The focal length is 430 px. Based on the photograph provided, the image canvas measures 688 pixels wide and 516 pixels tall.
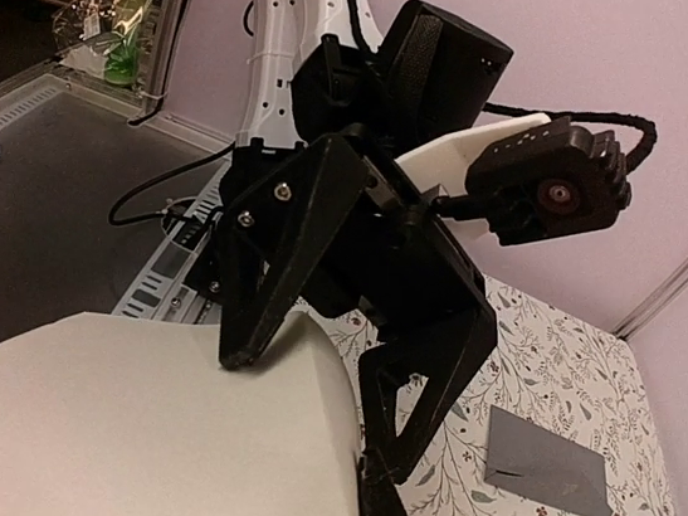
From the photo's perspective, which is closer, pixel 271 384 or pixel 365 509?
pixel 365 509

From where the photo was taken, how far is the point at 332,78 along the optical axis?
265 mm

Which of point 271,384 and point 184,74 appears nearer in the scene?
point 271,384

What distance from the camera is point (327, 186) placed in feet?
0.430

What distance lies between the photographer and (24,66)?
1.811 meters

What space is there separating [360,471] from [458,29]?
0.623 ft

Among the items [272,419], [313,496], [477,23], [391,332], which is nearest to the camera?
[313,496]

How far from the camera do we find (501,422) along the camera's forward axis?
483mm

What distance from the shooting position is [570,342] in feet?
2.169

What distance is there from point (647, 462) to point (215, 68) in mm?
931

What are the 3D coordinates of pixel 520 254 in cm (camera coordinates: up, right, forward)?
(0.4, 31.8, 73.3)

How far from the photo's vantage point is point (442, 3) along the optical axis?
49.4 centimetres

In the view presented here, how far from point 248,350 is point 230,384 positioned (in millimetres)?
11

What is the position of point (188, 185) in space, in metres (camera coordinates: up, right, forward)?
(0.098, -0.214, 0.556)

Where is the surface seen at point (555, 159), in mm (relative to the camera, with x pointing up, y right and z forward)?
(30, 65, 119)

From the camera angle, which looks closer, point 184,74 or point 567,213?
point 567,213

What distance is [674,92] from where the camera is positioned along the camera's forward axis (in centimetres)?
48.6

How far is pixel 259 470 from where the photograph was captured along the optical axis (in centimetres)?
7.1

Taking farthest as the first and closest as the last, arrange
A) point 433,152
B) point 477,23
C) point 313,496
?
point 477,23, point 433,152, point 313,496

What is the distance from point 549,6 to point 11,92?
843mm

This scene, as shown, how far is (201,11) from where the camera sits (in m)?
0.538

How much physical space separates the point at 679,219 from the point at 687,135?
0.172m
